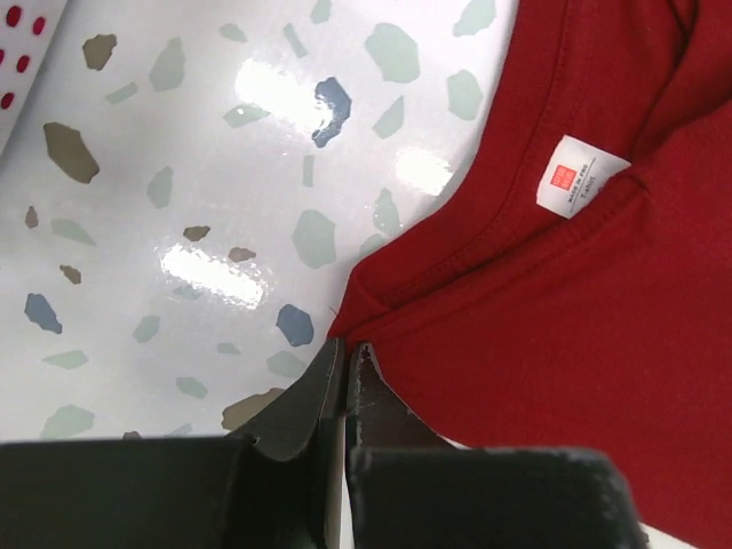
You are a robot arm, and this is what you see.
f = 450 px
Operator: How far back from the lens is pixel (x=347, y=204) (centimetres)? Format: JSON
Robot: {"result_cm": 15.1}
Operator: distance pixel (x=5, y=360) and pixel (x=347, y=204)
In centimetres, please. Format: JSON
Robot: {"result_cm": 13.2}
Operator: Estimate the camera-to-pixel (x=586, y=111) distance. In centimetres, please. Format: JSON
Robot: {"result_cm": 14.2}
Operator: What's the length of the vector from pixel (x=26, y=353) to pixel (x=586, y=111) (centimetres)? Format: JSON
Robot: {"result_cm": 20.6}
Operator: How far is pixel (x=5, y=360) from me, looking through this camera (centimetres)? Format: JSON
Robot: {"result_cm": 15.4}
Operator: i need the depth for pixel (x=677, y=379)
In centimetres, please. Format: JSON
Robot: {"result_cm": 15.8}
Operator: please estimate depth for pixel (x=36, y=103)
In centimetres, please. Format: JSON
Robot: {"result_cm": 14.0}
